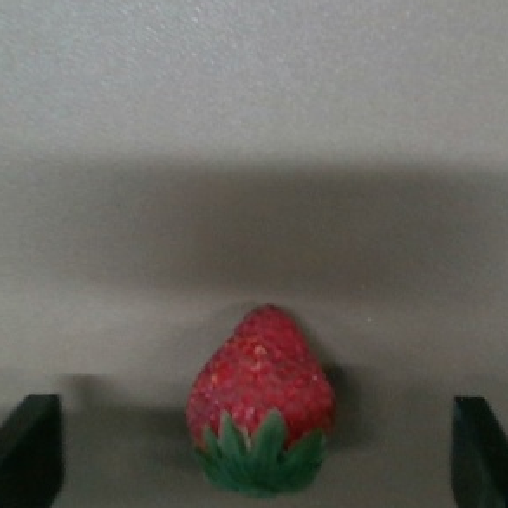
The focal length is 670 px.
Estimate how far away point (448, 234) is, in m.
0.158
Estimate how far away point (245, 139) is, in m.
0.154
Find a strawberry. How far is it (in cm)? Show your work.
Location: (262, 394)
Edges: (226, 344), (297, 487)
Apparent span = sqrt((297 - 226)**2 + (487 - 344)**2) = 160 px
Actual span ~ 3.2 cm
Distance = focal length * actual span / apparent span = 670 * 3.2 / 160 = 13.4 cm
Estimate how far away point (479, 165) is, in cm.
15.7
